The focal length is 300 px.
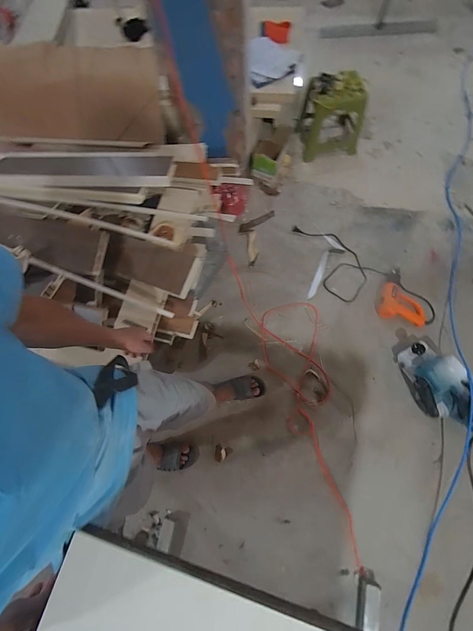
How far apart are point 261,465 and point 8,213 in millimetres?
1457

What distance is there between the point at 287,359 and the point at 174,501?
770 millimetres

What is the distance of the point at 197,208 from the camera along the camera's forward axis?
4.172 ft

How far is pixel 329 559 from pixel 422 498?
42.8cm

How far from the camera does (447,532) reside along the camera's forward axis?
1175 mm

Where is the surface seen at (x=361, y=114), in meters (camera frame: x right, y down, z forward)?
(0.718, -1.159, 1.746)

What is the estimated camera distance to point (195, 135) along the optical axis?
60.01 inches

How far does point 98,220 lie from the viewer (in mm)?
1100

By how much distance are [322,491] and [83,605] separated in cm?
101.0

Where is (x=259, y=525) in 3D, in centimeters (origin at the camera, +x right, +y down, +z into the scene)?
(8.7, 82.7, 117.4)

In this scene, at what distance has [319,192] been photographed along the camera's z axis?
175.8 cm

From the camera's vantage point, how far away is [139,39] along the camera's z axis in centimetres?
185.9

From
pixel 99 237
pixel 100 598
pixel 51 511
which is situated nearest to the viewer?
pixel 51 511

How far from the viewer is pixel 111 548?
440 millimetres

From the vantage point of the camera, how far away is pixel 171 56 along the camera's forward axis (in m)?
1.215

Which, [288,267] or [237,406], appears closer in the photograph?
[237,406]

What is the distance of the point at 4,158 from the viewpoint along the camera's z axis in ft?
4.299

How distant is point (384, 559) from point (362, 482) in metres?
0.256

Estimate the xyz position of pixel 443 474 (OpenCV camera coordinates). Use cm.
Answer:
(79.8, 61.5, 117.5)

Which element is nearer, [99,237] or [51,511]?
[51,511]

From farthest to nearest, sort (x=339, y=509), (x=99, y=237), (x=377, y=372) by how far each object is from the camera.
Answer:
(x=377, y=372) > (x=339, y=509) > (x=99, y=237)

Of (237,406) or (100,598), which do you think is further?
(237,406)

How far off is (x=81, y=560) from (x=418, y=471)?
50.14 inches
